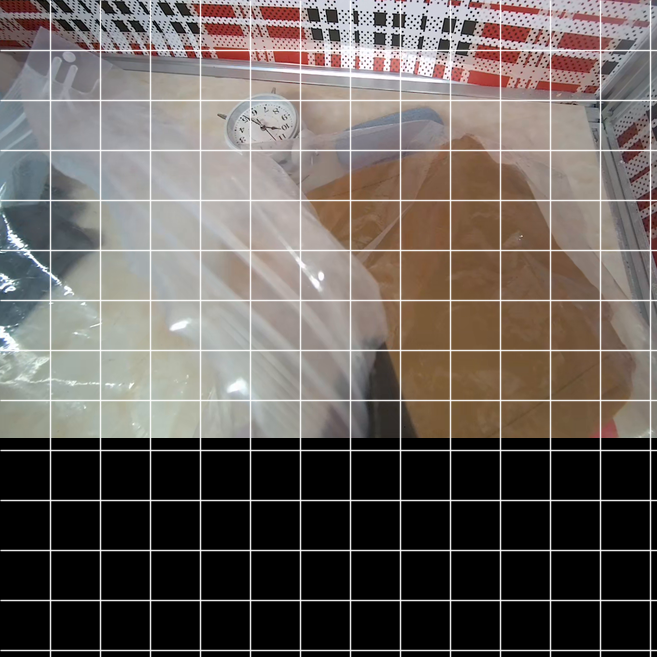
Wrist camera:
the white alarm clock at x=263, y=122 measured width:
10.2 cm
